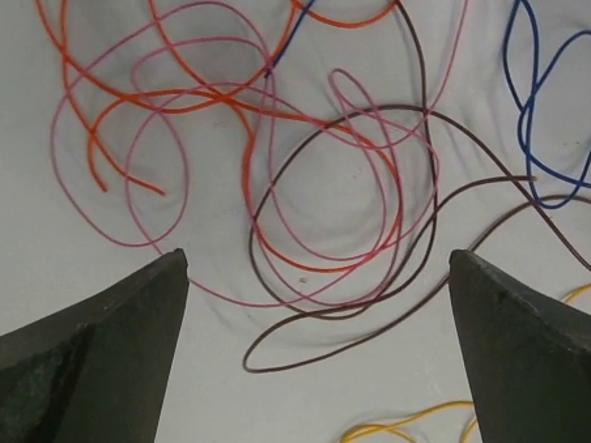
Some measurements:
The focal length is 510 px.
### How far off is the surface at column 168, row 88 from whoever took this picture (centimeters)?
I'd estimate 21.1 centimeters.

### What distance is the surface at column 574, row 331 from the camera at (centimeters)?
Depth: 8.4 centimeters.

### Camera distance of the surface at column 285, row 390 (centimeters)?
Around 28.1 centimeters.

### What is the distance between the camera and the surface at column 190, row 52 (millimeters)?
205 millimeters.

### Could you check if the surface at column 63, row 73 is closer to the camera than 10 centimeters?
No

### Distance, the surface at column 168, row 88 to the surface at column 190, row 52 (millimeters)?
I get 17 millimeters.

